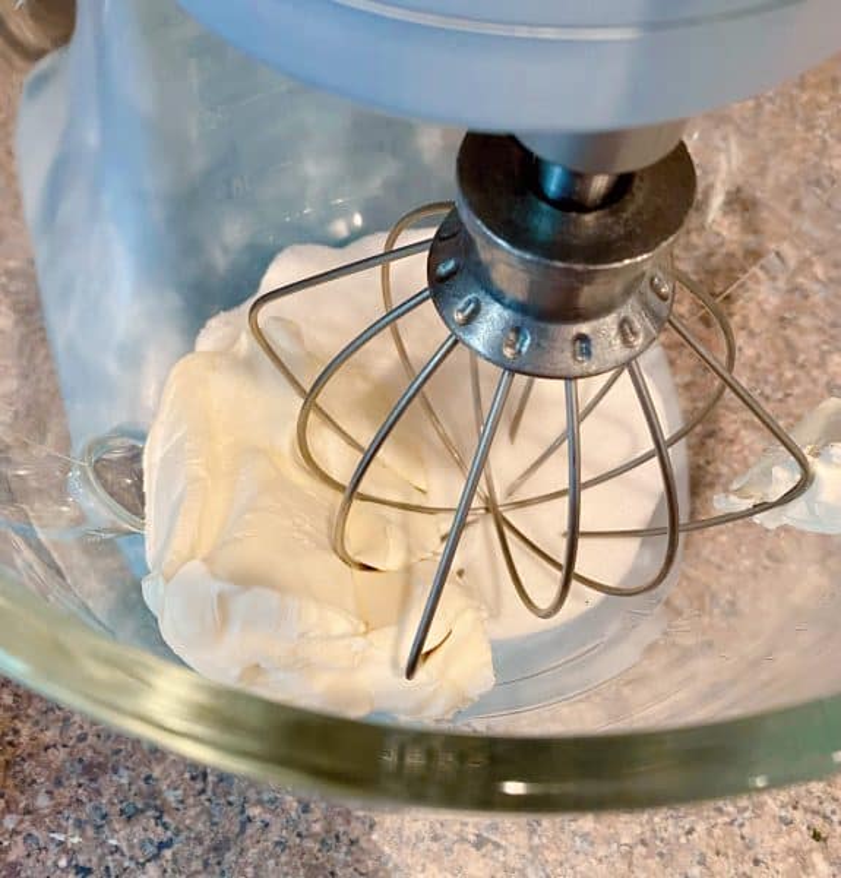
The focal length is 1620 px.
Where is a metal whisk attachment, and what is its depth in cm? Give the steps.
Pixel: (534, 332)
Edge pixels: (411, 675), (679, 148)
Size in the image = √((679 - 411)² + (675 - 148)²) = 591 px
Real size ≈ 11.3 cm
Depth = focal length × real size / size in the image = 1620 × 11.3 / 591 = 31.0 cm
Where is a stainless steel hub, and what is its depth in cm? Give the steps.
Pixel: (556, 264)
Edge pixels: (427, 269), (667, 258)
Size in the image = √((667 - 427)² + (269 - 258)²) = 240 px
Real size ≈ 4.4 cm
Depth = focal length × real size / size in the image = 1620 × 4.4 / 240 = 29.7 cm
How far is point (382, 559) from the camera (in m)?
0.408
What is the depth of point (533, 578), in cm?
44.6
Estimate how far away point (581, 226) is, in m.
0.286
